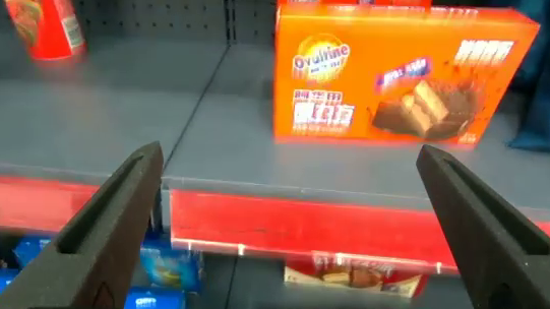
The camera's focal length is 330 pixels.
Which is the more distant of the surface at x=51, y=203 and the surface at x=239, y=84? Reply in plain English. Of the surface at x=51, y=203 and the surface at x=239, y=84, the more remote from the camera is the surface at x=239, y=84.
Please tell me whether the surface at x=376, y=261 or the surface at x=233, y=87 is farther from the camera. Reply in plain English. Out of the surface at x=376, y=261 and the surface at x=233, y=87, the one further from the camera is the surface at x=233, y=87.
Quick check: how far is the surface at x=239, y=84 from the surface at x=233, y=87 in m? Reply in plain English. Taking depth into account, the surface at x=239, y=84 and the surface at x=233, y=87 are 0.010 meters apart.
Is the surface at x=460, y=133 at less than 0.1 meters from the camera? no
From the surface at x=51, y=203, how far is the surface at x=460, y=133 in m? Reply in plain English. The distance of the surface at x=51, y=203 from the surface at x=460, y=133 is about 0.327 meters.
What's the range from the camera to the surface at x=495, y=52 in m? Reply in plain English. The range from the camera to the surface at x=495, y=52 is 0.232 meters.
